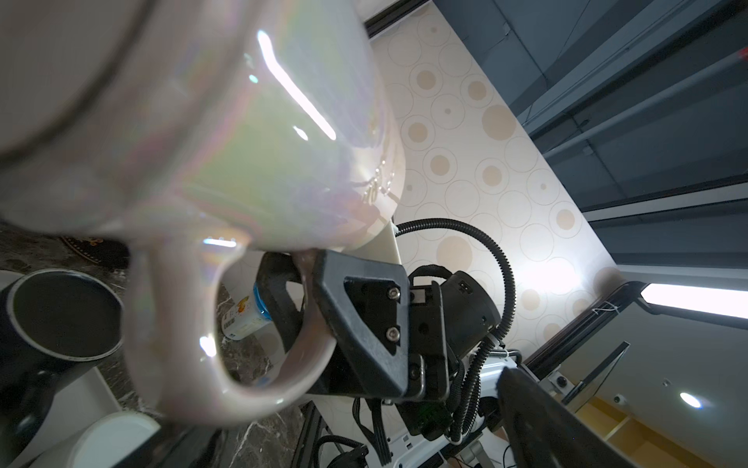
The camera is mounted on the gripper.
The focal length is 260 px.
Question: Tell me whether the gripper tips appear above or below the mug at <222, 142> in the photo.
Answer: below

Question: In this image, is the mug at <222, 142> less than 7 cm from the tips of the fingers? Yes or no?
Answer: no

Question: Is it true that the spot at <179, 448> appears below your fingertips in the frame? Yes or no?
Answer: yes

